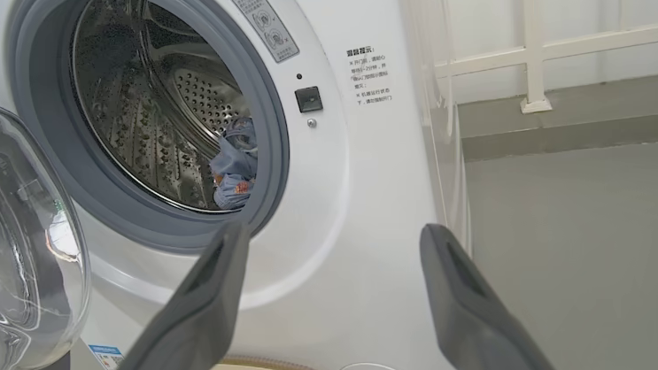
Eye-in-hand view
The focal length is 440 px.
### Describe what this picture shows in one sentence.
A gripper is in front of a white front-loading washing machine with its door open and a bluish-grey piece of fabric in the drum, beside a grey floor and a white railing.

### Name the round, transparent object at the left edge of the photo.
The open washing machine door

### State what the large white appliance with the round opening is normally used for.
It is normally used for washing clothes.

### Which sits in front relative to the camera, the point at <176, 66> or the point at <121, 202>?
I'd say the point at <121, 202>.

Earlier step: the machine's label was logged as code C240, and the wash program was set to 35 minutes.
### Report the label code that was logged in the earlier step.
The logged label code was C240.

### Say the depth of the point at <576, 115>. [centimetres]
Close to 104.1 cm.

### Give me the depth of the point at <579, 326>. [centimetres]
It's roughly 63.4 cm from the lens.

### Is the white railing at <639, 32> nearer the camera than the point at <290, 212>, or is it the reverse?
The point at <290, 212>, it seems.

